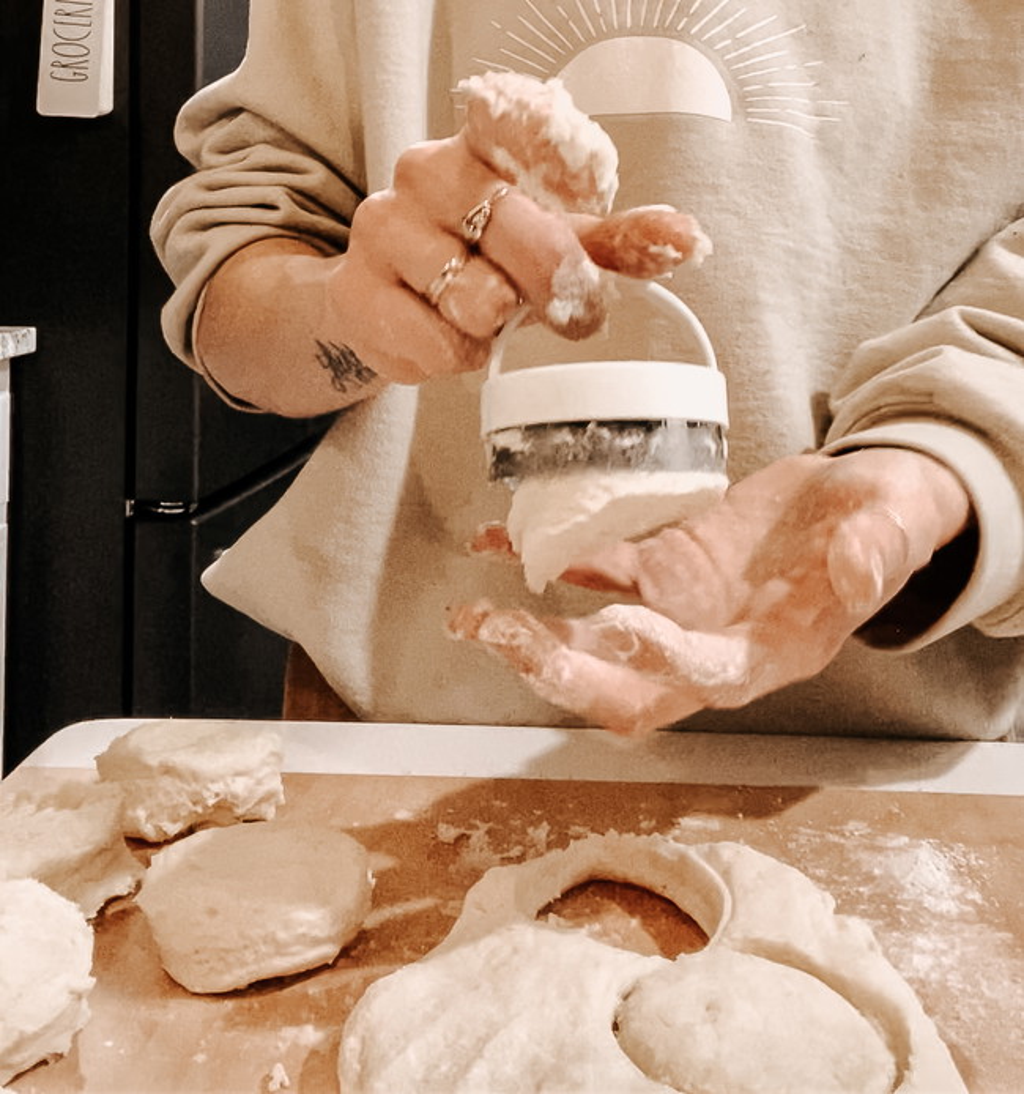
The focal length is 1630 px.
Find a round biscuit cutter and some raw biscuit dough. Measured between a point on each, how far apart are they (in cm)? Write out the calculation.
Round biscuit cutter: pixel (607, 410), depth ≈ 49.2 cm
Raw biscuit dough: pixel (256, 900), depth ≈ 52.1 cm
Gap across the image ≈ 19.0 cm
Depth gap = 52.1 − 49.2 = 2.9 cm
Straight-line distance = √(gap across the image² + depth gap²) = √(19.0² + 2.9²) = 19.2 cm
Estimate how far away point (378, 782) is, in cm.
63.1
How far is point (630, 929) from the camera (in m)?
0.550
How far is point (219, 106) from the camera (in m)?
0.682
